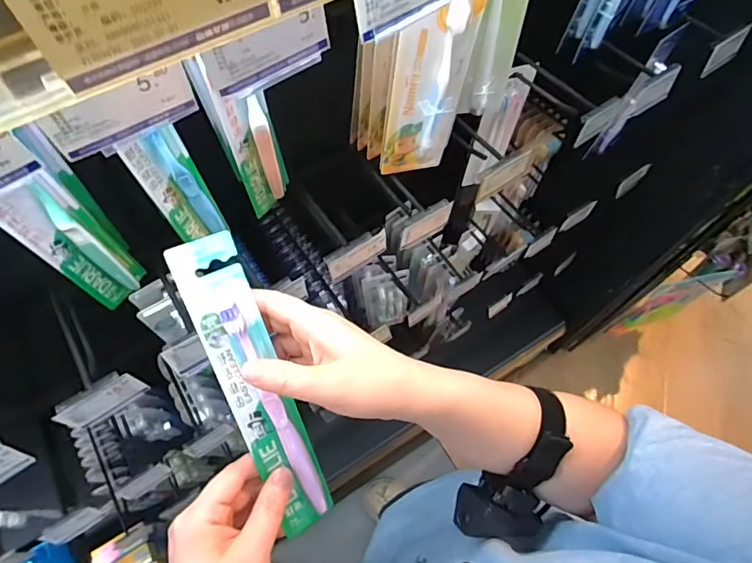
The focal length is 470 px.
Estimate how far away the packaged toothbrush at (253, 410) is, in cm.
32.4
